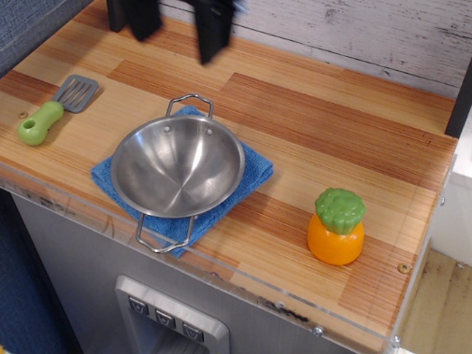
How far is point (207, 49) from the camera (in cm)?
35.8
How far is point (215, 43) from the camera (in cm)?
35.4
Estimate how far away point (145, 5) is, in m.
0.386
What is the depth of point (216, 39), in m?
0.352
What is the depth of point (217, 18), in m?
0.341
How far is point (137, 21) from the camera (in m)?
0.385
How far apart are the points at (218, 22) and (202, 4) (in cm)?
1.6
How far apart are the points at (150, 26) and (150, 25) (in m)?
0.001
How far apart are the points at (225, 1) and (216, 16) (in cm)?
1.0
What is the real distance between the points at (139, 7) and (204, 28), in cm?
6.0
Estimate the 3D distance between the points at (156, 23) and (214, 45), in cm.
6.7
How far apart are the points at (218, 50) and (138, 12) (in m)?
0.061
